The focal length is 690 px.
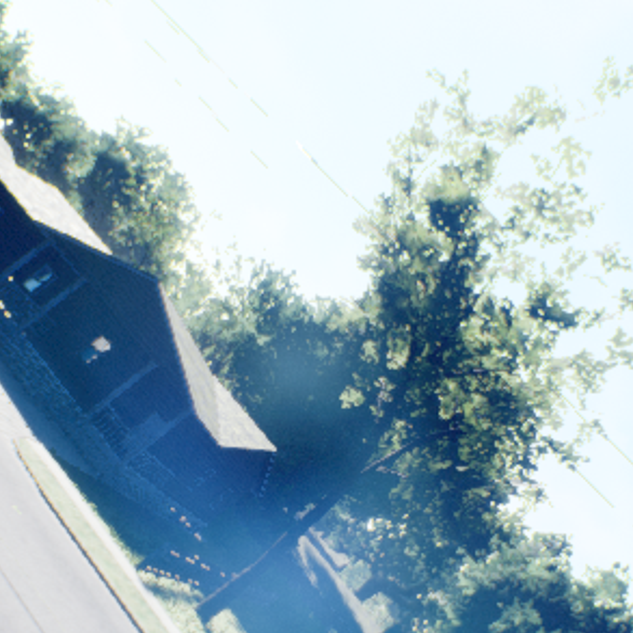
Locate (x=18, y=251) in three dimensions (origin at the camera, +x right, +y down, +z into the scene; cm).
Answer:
(-1520, -305, 3622)

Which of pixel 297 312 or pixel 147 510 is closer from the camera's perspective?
pixel 147 510

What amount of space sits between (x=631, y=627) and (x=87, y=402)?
5278 centimetres

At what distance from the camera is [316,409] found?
5052cm

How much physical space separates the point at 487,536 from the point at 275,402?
68.9 feet

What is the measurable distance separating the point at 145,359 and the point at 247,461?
763 centimetres

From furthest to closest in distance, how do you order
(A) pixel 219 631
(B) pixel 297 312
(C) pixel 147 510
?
(B) pixel 297 312
(C) pixel 147 510
(A) pixel 219 631

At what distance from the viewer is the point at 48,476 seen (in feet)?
60.8

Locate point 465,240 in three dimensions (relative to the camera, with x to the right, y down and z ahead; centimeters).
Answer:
(494, -231, 2429)

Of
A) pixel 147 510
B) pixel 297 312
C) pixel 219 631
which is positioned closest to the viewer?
pixel 219 631

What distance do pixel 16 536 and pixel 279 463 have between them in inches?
1685

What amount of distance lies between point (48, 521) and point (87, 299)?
808 inches

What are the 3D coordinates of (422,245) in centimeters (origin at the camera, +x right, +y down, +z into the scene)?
(358, -222, 2477)

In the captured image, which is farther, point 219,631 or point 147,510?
point 147,510

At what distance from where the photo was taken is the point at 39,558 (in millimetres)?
13117

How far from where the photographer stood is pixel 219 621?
25.6 metres

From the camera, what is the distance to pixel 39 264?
35793mm

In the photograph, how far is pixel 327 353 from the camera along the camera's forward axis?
172 ft

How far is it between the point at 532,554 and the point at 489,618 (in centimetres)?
890

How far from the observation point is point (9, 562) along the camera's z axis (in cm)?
1158

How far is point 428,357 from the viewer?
1005 inches

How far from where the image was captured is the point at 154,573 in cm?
2115
